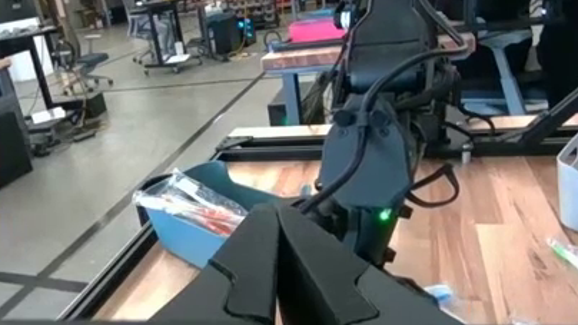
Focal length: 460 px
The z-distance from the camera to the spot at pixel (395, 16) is 0.390 metres.
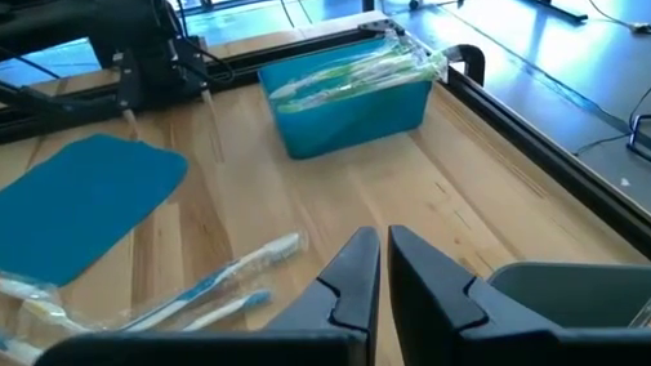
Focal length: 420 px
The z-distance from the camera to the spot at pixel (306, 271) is 0.361 metres.
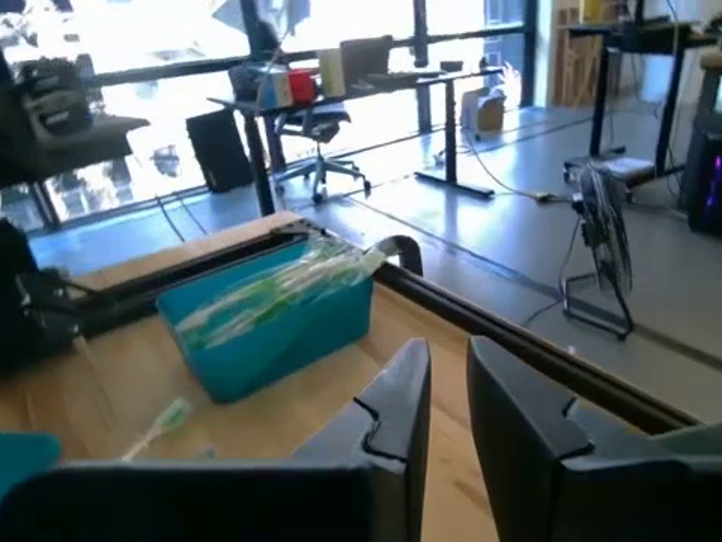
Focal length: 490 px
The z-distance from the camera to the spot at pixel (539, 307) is 1.973 metres.
